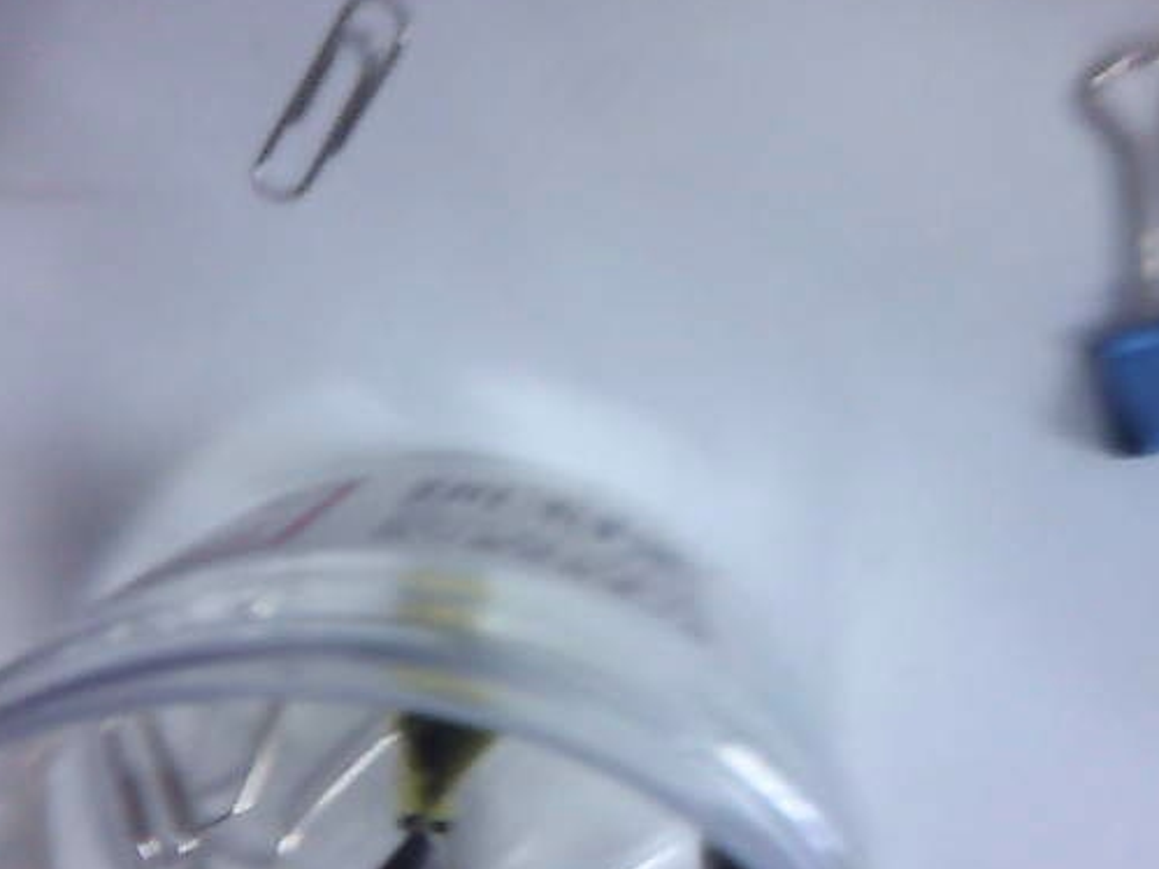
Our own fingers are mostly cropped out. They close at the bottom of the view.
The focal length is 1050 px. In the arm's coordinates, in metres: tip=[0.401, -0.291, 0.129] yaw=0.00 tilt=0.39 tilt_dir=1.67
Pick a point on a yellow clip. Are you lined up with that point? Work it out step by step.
Yellow clip: pixel (440, 770)
Going straight down, the gripper lands at: (614, 706)
Offset right in the image ≈ -0.022 m
Offset up in the image ≈ -0.011 m
Image right, in the arm's axes = (cos(yaw), sin(yaw)) = (cos(0.00), sin(0.00)) = (1.000, 0.000)
Image up, in the arm's axes = (-sin(yaw), cos(yaw)) = (0.000, 1.000)
Move = offset right × image right + offset up × image up = -0.022 × (1.000, 0.000) + (-0.011) × (0.000, 1.000) = (-0.022, -0.011) m
New position = tip + move = (0.401, -0.291) + (-0.022, -0.011) = (0.379, -0.302) m
Distance to move = √((-0.022)² + (-0.011)²) = 0.025 m
Lined up (within 0.02 m)? 0.025 ≥ 0.02, so no
